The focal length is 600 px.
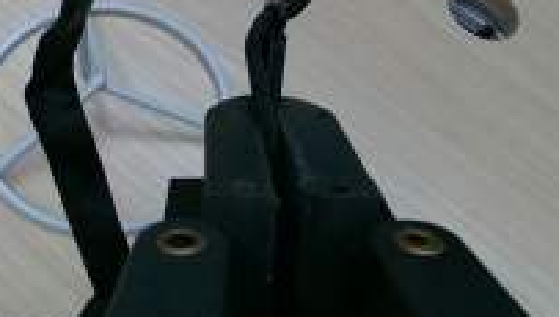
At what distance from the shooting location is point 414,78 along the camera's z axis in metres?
0.367

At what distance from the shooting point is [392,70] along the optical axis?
36.6 cm

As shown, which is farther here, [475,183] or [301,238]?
[475,183]

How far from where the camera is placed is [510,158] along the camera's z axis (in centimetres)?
36.0

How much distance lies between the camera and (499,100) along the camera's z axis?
37.5 centimetres

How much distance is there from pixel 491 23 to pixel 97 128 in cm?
27.5

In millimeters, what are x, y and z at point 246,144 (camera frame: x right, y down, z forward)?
(-5, -2, 96)

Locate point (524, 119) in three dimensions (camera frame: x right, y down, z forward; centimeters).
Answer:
(14.4, -2.4, 37.4)

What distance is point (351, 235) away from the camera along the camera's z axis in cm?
8.2

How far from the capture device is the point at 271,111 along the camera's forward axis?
0.108 m

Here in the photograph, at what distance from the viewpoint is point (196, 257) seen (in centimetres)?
7.2

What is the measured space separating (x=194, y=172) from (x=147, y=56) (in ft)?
0.245

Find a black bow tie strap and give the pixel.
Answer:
(61,70)

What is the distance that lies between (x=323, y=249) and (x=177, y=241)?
2.0 centimetres

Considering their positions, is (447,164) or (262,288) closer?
(262,288)

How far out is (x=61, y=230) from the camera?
27.8 cm

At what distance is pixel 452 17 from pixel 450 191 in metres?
0.122
